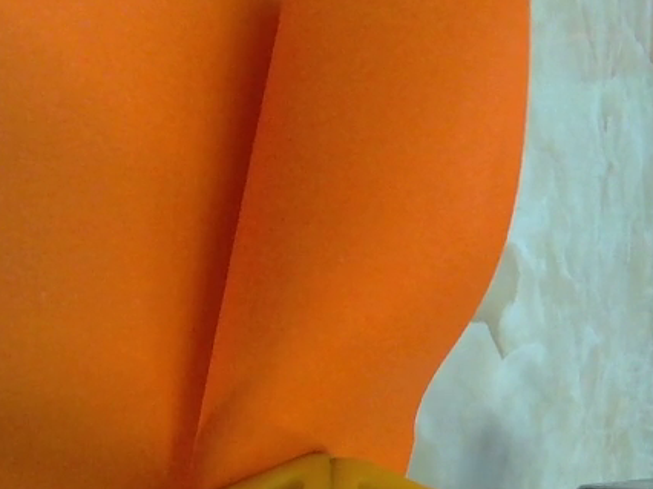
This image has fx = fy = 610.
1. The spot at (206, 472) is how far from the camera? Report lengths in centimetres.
7.7
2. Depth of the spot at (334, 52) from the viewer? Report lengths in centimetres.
7.4
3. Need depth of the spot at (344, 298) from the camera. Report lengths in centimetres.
8.0
